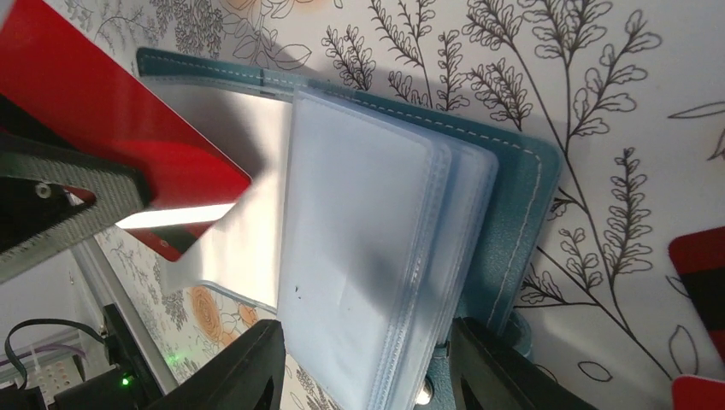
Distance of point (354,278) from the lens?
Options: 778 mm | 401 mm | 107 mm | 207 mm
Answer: 107 mm
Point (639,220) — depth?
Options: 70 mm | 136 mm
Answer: 70 mm
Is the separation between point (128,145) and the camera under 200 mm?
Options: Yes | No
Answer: Yes
